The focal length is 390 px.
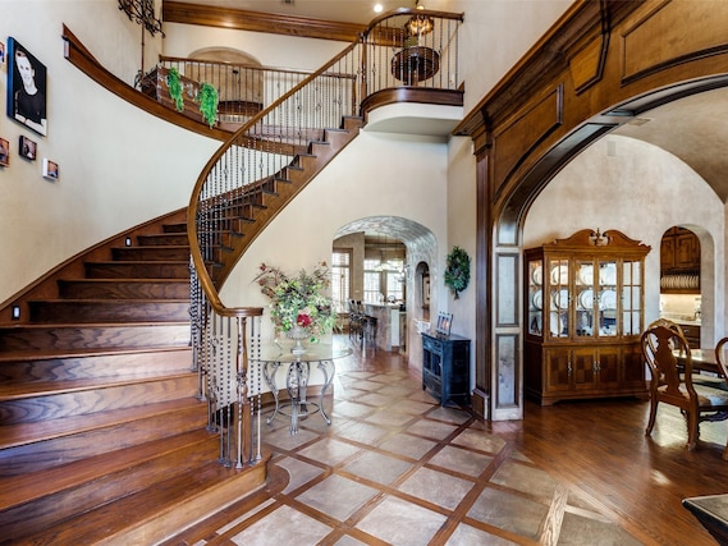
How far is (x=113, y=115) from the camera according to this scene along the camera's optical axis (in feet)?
14.7

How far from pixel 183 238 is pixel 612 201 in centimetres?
553

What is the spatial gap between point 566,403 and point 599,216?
97.3 inches

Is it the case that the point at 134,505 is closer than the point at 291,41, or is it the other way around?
the point at 134,505

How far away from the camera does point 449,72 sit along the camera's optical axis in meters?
5.23

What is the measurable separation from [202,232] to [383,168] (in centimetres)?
255

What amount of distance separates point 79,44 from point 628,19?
4927 mm

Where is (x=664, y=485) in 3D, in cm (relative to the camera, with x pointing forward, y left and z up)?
(278, -215, -152)

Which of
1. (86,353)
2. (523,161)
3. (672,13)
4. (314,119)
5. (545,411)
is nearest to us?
(672,13)

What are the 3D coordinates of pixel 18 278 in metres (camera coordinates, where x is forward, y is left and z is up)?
(3.19, 2.86, -0.04)

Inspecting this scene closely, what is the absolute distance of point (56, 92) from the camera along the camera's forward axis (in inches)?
144

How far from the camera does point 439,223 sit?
5.52 m

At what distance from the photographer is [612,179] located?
519cm

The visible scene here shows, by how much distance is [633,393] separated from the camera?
4860mm

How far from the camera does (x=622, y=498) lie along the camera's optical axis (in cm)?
262

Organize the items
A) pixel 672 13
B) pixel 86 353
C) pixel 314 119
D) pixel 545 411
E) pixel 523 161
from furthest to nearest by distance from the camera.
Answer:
1. pixel 314 119
2. pixel 545 411
3. pixel 523 161
4. pixel 86 353
5. pixel 672 13

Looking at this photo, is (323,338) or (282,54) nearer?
(323,338)

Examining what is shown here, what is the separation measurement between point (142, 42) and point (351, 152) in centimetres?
376

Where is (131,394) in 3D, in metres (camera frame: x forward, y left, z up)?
(2.67, 1.61, -0.84)

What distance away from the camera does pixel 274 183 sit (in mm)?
5022

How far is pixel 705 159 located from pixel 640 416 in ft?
11.4

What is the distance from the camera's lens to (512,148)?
3789 millimetres
